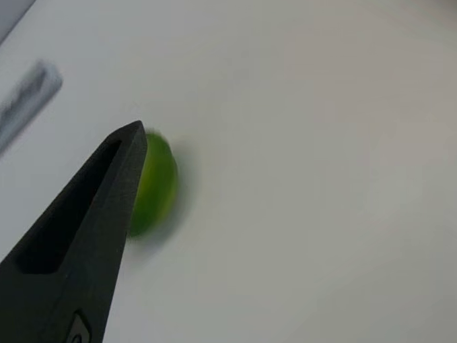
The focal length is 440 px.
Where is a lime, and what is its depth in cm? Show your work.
Location: (158, 180)
Edge pixels: (149, 229), (165, 140)
Span in pixels = √((165 - 149)² + (229 - 140)²) = 90 px
Real span ≈ 6.8 cm
Depth = focal length · real span / span in pixels = 440 · 6.8 / 90 = 33.2 cm
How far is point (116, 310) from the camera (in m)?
0.36
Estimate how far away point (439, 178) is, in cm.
27.8
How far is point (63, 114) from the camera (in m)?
0.44
